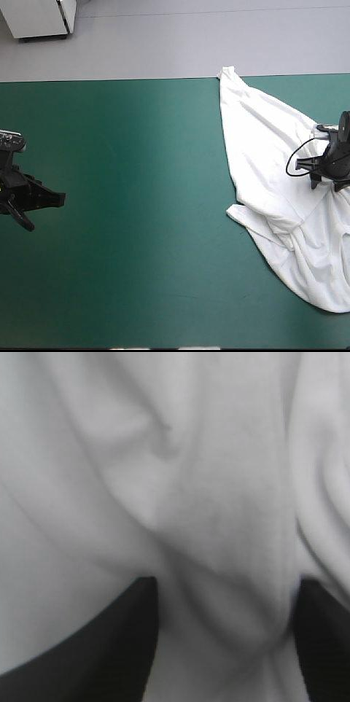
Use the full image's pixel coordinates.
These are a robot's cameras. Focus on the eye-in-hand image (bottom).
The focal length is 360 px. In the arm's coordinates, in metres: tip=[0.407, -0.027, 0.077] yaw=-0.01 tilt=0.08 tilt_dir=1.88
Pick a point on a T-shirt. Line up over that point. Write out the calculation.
T-shirt: at (210, 461)
Going straight down, the gripper lands at: (227, 604)
Gap right in the image ≈ -0.005 m
Gap up in the image ≈ 0.050 m
Image right, in the arm's axes = (cos(yaw), sin(yaw)) = (cos(-0.01), sin(-0.01)) = (1.000, -0.010)
Image up, in the arm's axes = (-sin(yaw), cos(yaw)) = (0.010, 1.000)
Move = gap right * image right + gap up * image up = -0.005 * (1.000, -0.010) + 0.050 * (0.010, 1.000) = (-0.005, 0.050) m
New position = tip + move = (0.407, -0.027) + (-0.005, 0.050) = (0.402, 0.023) m
Distance to move = sqrt((-0.005)^2 + 0.050^2) = 0.050 m
Lined up before the move (within 0.02 m)? 0.050 >= 0.02, so no
